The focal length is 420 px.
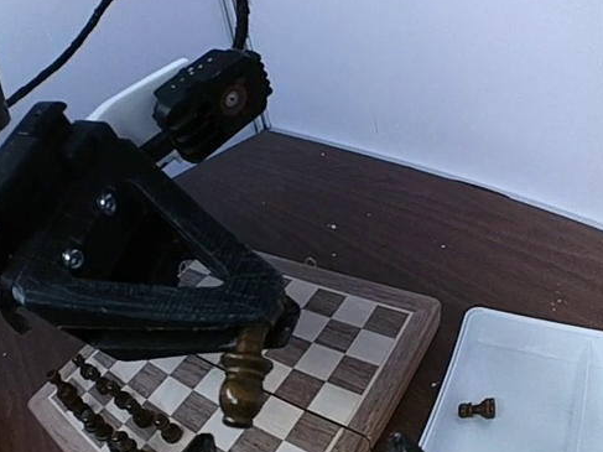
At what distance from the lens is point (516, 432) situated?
0.253 m

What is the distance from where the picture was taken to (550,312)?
13.34 inches

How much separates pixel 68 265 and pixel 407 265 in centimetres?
37.1

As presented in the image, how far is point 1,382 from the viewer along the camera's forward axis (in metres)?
0.381

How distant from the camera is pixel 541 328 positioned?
28.7 centimetres

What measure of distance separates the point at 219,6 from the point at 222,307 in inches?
31.78

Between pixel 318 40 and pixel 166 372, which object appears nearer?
pixel 166 372

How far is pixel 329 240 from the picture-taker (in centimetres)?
49.7

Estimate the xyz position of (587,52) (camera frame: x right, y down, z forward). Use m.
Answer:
(0.313, -0.189, 0.359)

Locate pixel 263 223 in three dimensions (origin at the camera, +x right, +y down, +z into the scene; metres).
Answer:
(-0.051, -0.003, 0.556)

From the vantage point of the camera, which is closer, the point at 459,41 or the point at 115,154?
the point at 115,154

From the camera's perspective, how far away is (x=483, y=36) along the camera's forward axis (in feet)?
1.470

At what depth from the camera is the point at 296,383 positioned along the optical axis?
30.9 centimetres

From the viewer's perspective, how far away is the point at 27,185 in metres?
0.116

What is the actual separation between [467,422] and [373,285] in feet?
0.513

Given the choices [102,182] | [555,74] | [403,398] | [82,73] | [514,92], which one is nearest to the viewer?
[102,182]

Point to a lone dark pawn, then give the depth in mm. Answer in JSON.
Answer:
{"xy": [477, 409], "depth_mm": 270}

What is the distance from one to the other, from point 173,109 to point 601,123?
45.6 cm
